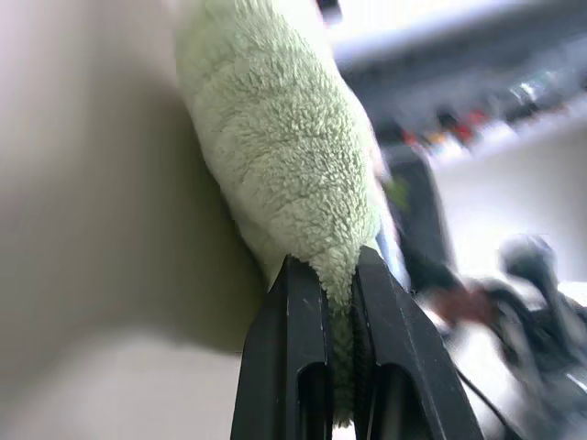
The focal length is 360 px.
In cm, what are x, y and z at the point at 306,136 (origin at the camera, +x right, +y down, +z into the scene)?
(0.3, -1.9, 7.9)

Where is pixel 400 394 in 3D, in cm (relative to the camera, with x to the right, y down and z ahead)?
(1.8, 2.9, 6.0)

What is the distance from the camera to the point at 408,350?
6.1cm

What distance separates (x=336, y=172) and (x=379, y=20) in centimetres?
97.5

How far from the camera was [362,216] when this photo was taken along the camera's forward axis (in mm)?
77

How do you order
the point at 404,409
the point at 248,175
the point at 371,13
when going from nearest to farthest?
the point at 404,409 → the point at 248,175 → the point at 371,13

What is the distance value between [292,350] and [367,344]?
0.044 feet

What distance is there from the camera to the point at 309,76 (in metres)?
0.081

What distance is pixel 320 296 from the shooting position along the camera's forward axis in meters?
0.069

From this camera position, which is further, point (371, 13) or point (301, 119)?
point (371, 13)

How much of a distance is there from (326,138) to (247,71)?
0.024 meters

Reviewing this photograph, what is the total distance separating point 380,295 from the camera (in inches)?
2.71

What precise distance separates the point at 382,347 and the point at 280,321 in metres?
0.019

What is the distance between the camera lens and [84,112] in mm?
86

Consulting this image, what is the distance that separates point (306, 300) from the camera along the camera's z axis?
69 millimetres

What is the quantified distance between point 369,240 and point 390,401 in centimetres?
3.2

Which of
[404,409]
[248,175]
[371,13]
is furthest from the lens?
[371,13]

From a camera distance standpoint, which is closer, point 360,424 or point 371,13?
point 360,424

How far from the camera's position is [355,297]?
0.070 m

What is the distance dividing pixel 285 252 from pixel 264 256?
0.047ft

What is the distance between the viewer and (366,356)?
6.3 centimetres

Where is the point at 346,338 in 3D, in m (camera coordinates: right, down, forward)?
(0.010, 0.023, 0.071)

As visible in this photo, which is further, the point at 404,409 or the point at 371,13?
the point at 371,13
